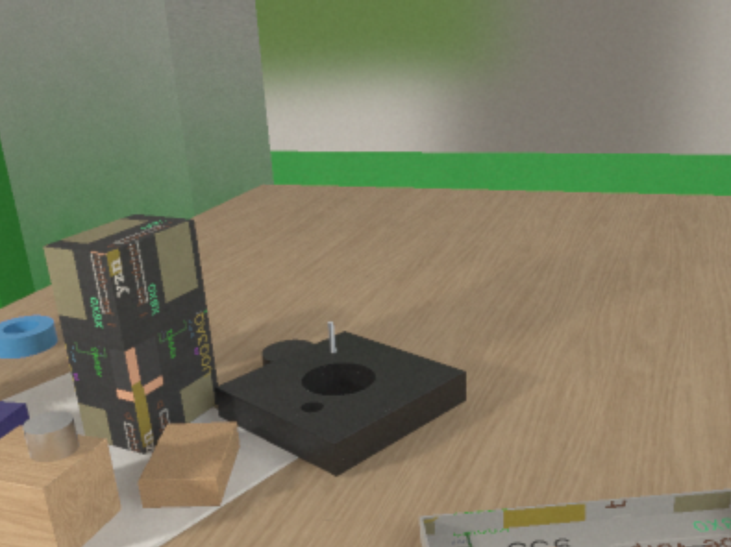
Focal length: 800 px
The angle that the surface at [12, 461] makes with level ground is 0°.
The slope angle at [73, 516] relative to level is 90°.
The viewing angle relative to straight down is 72°.
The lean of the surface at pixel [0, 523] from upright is 0°.
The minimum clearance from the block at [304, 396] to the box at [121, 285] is 1.3 cm.
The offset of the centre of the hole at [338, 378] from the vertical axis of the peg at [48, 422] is 20.2 cm.
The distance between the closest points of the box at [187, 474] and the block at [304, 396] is 1.7 cm.
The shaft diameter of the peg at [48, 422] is 2.7 cm.
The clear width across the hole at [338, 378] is 5.4 cm.
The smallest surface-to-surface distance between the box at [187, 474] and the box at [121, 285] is 1.2 cm.
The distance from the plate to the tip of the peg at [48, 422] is 1.8 cm.
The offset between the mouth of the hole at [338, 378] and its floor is 1.8 cm.
